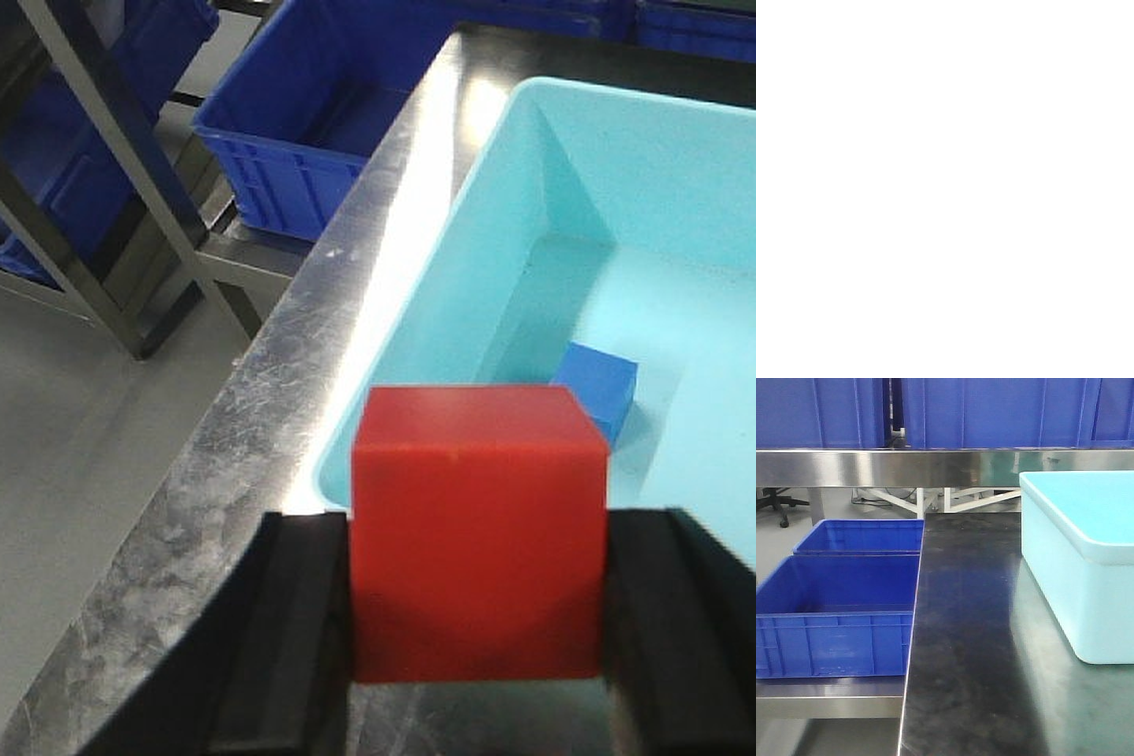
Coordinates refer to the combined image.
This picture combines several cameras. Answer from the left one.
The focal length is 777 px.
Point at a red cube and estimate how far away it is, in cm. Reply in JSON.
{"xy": [479, 537], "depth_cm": 10.2}
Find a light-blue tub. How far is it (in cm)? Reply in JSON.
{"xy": [442, 268], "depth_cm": 33.5}
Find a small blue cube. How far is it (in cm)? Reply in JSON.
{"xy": [597, 386], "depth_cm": 35.3}
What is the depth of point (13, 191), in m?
0.987
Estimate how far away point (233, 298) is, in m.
1.054
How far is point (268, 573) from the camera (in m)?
0.097
